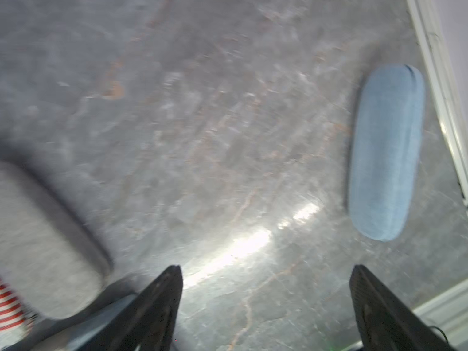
- gripper lateral delta to the pale blue fabric oval case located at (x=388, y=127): right by 11.5 cm
- the pale blue fabric oval case distance along gripper axis: 12.4 cm
- Wrist image vertical direction from the gripper axis for the pale blue fabric oval case: up
